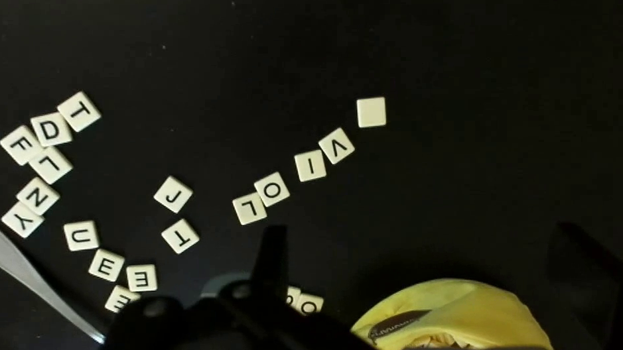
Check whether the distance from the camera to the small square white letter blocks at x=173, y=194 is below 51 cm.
Yes.
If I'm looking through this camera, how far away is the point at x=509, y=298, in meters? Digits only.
0.361
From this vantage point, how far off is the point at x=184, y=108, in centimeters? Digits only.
32.0
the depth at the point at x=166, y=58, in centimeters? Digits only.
31.1
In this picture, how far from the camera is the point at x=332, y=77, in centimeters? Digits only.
32.3
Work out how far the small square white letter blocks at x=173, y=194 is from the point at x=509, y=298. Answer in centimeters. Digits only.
25.7
